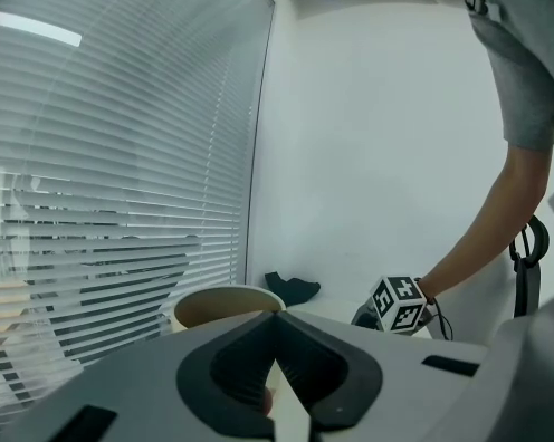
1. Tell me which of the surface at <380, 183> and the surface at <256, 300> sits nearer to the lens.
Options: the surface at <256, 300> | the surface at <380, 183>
the surface at <256, 300>
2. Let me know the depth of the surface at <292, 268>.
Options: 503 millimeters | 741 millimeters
741 millimeters
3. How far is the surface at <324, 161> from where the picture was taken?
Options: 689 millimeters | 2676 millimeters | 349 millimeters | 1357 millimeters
689 millimeters
